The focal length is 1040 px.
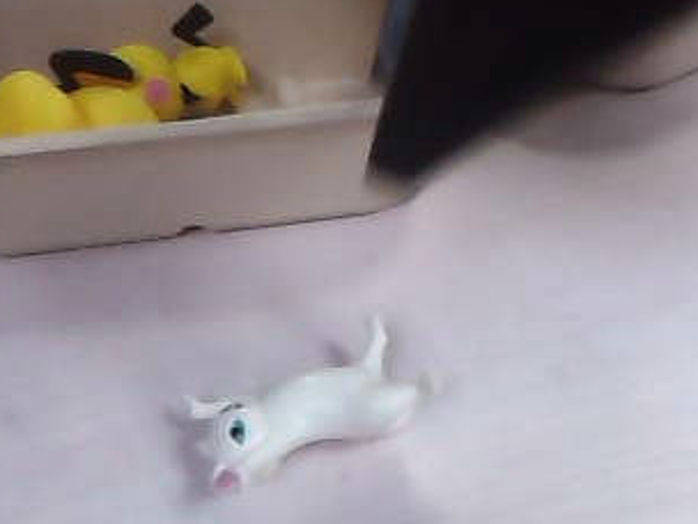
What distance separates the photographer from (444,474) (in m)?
0.243

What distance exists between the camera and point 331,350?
10.95 inches

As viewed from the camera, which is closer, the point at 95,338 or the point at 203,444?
the point at 203,444

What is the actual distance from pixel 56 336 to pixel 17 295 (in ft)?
0.078

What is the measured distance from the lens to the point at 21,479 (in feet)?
0.823

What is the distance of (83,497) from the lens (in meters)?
0.245

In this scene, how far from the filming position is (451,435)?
0.252 metres

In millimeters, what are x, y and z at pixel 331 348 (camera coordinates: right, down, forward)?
(-5, 23, 279)

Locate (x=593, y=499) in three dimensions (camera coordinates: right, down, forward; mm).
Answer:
(56, 54, 234)

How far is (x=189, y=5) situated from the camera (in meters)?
0.364

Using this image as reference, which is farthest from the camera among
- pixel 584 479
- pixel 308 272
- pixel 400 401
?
pixel 308 272

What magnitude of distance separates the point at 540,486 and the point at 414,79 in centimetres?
10.0

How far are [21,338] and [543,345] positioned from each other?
0.464 feet

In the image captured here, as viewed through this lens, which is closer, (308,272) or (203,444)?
(203,444)

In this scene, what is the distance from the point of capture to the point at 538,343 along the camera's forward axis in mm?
275

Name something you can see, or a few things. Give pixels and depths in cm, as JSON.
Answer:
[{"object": "slim white doll", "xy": [306, 410], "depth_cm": 26.0}]

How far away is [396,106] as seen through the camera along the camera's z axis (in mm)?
205

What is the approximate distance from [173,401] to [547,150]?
15.4 cm
